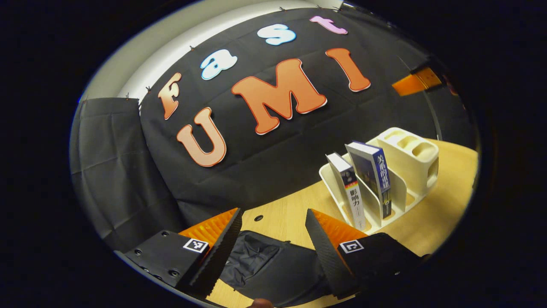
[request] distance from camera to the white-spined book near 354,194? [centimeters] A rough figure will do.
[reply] 26 centimeters
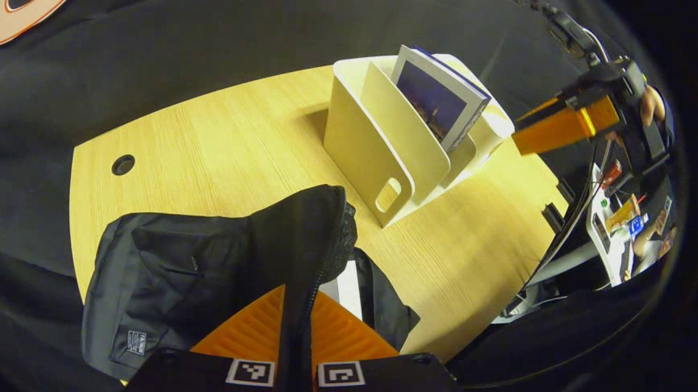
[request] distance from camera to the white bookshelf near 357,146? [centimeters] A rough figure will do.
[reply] 41 centimeters
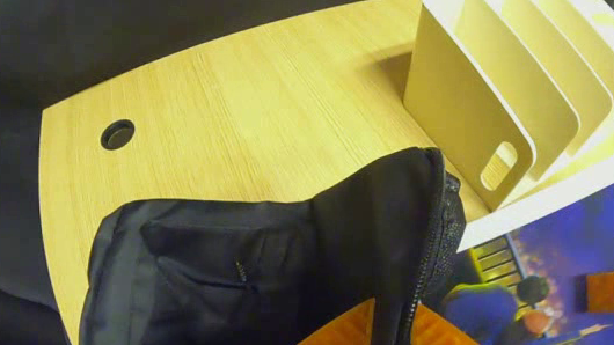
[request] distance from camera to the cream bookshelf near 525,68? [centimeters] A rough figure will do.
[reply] 36 centimeters
